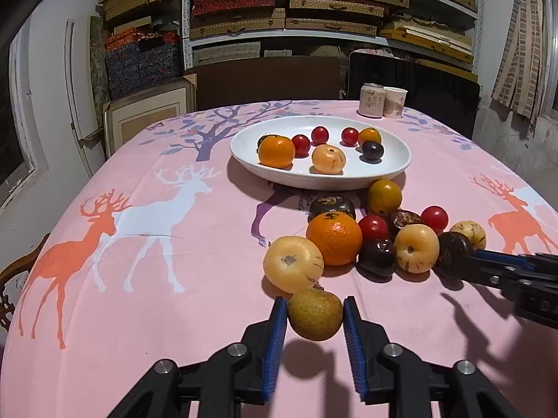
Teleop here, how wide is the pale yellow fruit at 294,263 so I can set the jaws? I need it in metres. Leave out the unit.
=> 0.042
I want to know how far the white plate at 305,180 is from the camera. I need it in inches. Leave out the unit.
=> 9.6
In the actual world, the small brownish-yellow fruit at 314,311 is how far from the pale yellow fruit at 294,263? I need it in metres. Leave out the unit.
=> 0.057
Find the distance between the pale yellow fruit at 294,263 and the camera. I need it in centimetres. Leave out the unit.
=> 16.3
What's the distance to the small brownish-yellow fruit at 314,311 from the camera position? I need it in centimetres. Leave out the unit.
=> 11.2
